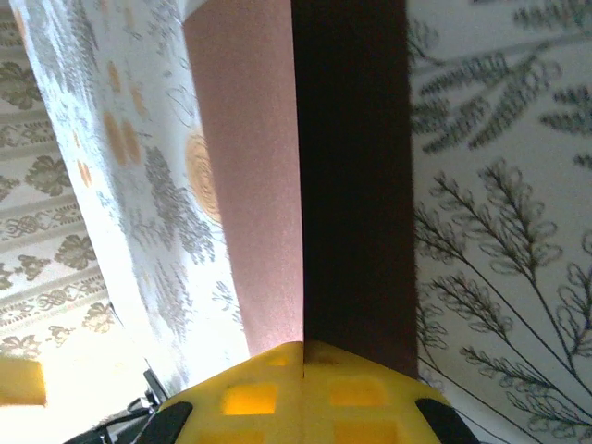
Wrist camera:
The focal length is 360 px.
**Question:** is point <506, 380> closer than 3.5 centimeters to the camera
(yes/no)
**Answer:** No.

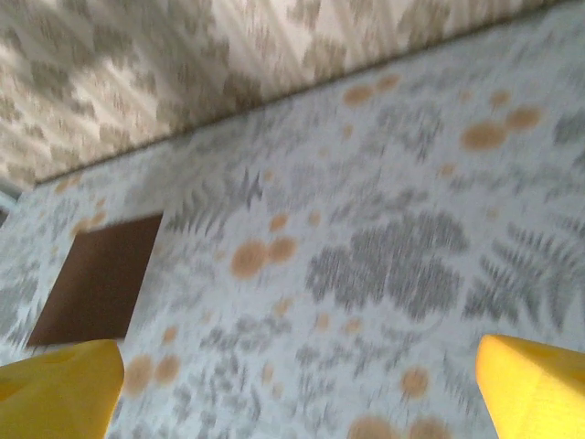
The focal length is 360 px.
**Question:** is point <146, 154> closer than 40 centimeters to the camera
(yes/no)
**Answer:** No.

